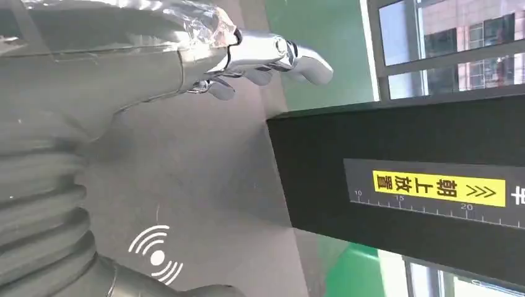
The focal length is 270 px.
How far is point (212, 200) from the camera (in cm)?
24.3
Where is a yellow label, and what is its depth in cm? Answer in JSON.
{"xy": [469, 190], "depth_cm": 18.2}
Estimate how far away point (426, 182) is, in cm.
20.0
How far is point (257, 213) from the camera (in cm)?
28.6
